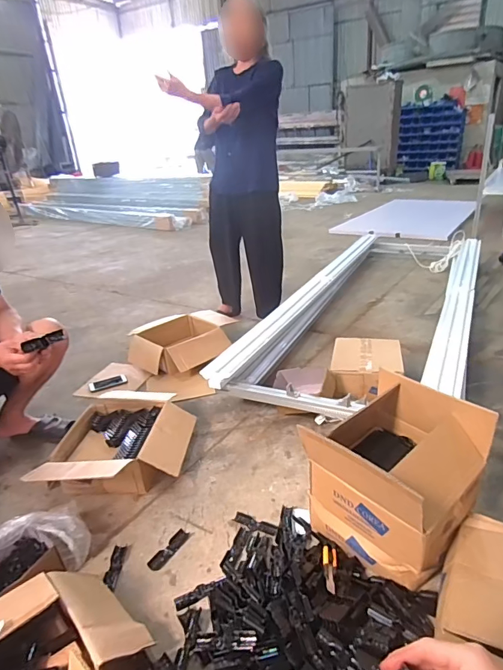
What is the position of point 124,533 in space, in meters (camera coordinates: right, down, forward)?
(-0.344, 0.543, 1.172)

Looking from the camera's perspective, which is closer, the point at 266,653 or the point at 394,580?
the point at 266,653

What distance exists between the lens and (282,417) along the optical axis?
1608 millimetres

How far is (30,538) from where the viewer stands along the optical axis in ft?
3.57

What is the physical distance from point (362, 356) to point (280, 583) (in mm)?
981

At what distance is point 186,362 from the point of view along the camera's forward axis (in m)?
1.94

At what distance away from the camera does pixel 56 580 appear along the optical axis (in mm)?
912

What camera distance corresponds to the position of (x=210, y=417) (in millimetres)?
1641

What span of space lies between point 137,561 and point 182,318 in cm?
132.5

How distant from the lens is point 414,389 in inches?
40.07

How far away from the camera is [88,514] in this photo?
4.027 feet

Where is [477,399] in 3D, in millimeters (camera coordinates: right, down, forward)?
(887, 252, 1617)

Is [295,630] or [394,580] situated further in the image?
[394,580]

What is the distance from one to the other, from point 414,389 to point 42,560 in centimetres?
97.9

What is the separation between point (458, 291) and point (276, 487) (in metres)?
1.51

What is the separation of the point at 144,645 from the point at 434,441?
0.76 m

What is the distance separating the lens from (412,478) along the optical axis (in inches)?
40.62

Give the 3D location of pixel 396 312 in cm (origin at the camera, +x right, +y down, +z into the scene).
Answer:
(83.6, -12.9, 241.7)

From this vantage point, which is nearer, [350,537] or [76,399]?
[350,537]

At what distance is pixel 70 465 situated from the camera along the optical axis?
4.075 ft

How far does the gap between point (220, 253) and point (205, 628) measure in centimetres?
178.5

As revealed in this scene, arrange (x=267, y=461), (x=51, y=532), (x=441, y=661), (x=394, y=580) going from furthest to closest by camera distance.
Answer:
(x=267, y=461), (x=51, y=532), (x=394, y=580), (x=441, y=661)

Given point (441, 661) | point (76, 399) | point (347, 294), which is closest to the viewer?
point (441, 661)
